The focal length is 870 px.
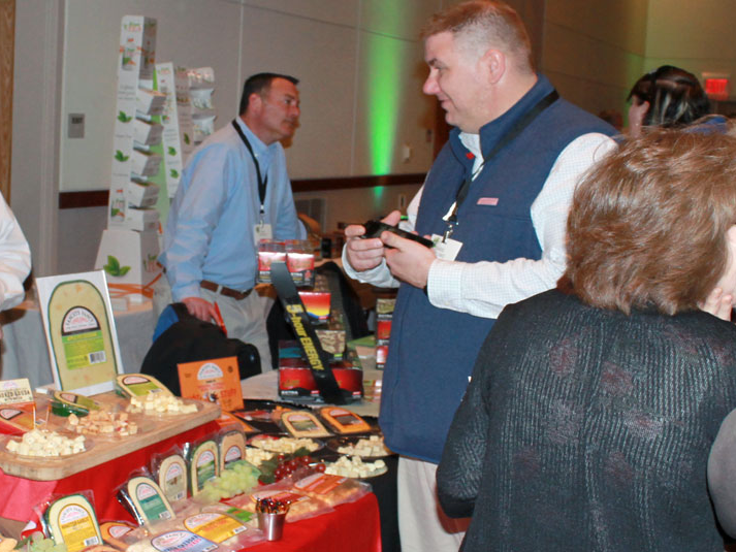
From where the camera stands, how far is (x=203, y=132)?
16.9ft

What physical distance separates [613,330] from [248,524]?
0.90 meters

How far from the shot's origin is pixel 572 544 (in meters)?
1.24

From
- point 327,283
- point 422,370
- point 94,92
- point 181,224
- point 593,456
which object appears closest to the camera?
point 593,456

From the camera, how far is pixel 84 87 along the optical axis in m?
4.58

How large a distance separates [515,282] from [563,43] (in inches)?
416

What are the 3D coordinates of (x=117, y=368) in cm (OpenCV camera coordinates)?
(-63, 23, 215)

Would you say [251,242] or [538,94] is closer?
[538,94]

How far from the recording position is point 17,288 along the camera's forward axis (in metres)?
2.54

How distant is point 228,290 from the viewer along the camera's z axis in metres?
3.94

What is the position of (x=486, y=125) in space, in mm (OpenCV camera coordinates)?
(277, -353, 2057)

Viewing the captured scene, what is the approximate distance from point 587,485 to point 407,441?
2.76 ft

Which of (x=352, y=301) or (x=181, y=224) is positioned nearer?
(x=181, y=224)

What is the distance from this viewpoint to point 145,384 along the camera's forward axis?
2080 mm

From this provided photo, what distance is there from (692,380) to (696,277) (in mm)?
141

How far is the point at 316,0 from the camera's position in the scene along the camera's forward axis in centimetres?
662

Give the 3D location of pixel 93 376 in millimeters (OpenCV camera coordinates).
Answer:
(-670, 244, 2081)

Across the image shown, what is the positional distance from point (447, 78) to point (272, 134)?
2161mm

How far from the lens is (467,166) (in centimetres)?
211

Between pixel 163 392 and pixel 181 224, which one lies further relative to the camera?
pixel 181 224

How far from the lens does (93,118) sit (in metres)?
4.68

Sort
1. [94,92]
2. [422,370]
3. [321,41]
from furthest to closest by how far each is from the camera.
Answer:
[321,41] > [94,92] > [422,370]

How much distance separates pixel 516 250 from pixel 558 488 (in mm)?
821
